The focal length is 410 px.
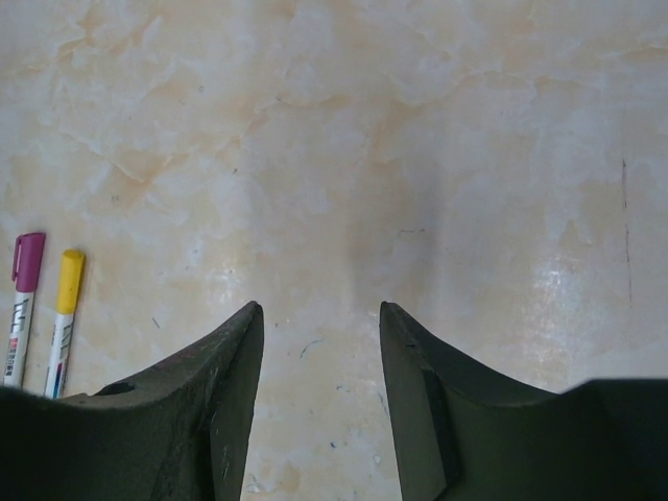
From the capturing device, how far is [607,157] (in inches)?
7.10

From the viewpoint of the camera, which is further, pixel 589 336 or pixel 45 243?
pixel 45 243

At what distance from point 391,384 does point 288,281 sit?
119 millimetres

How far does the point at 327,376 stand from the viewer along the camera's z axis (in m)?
0.229

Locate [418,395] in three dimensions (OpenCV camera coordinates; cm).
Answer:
(1.8, 3.1, 8.8)

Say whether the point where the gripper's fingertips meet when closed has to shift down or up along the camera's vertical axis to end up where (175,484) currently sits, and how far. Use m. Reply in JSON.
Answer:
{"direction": "down", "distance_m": 0.017}

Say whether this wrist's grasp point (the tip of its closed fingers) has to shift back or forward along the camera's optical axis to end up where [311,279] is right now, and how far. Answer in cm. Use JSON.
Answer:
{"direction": "forward", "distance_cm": 7.7}

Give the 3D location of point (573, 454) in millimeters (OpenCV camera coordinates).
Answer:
(24, 20, 40)

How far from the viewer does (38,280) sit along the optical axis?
282mm

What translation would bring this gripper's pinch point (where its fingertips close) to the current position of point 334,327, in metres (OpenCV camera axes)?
(0.004, 0.020, 0.076)

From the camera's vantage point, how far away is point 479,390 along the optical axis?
6.9 cm

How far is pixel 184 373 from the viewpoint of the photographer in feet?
0.269

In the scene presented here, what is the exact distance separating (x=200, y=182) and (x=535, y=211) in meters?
0.180

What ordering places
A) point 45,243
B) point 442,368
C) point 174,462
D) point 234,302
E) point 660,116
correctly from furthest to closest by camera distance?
point 45,243 → point 234,302 → point 660,116 → point 442,368 → point 174,462

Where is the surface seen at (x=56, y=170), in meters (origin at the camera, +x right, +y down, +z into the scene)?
(-0.183, -0.055, 0.268)

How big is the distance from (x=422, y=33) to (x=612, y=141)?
3.94 inches

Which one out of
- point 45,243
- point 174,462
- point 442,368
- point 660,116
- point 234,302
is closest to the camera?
point 174,462

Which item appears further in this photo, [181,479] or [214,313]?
[214,313]

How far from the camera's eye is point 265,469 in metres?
0.247

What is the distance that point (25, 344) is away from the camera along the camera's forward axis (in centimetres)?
28.8

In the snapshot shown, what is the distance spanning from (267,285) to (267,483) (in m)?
0.123

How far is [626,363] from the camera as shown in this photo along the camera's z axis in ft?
0.613

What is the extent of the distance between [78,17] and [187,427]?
287 mm

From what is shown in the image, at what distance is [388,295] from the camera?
21.5cm

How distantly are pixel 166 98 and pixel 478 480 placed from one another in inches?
9.79

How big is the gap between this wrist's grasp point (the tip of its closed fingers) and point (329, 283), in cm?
7.4

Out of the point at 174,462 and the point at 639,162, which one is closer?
the point at 174,462
